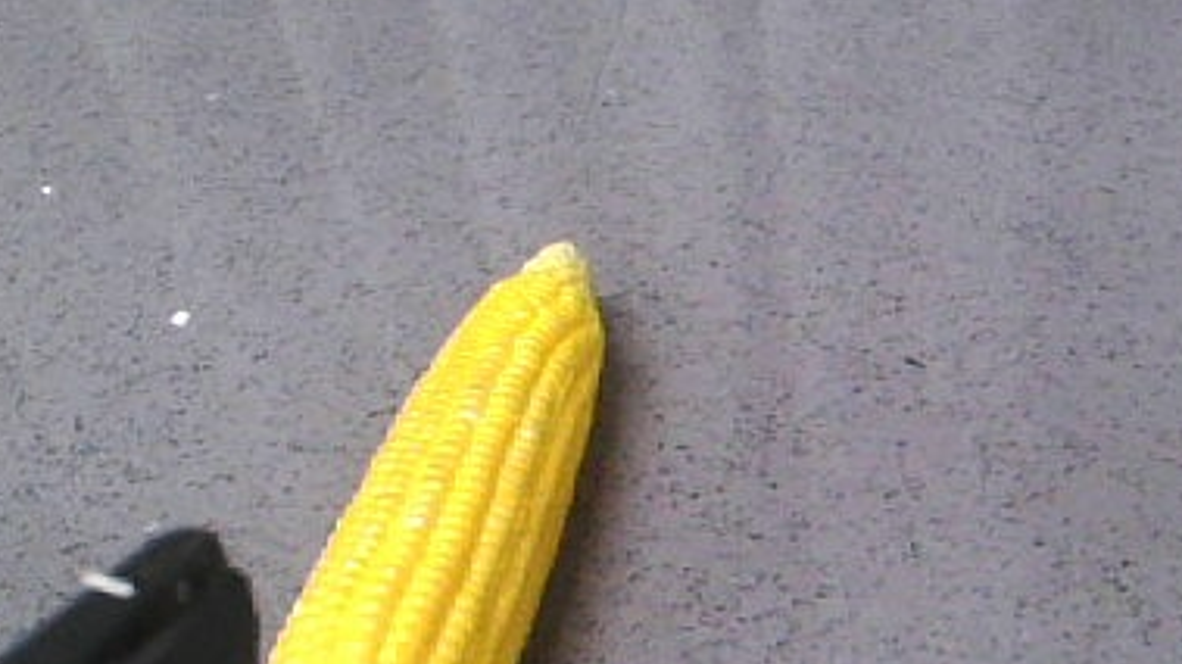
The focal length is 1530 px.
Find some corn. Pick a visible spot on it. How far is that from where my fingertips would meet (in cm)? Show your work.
Where the fingertips would meet: pixel (756, 628), depth ≈ 11.7 cm
Corn: pixel (453, 540), depth ≈ 33.4 cm
Ahead = object depth − fingertip depth = 33.4 − 11.7 = 21.7 cm
Right of the fingertips ≈ -6.0 cm
Down from the fingertips ≈ 4.1 cm
Distance = √(ahead² + right² + down²) = √(21.7² + (-6.0)² + 4.1²) = 22.9 cm
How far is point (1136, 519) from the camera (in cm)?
38.4
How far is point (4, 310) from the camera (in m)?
0.503
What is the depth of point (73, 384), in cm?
46.6
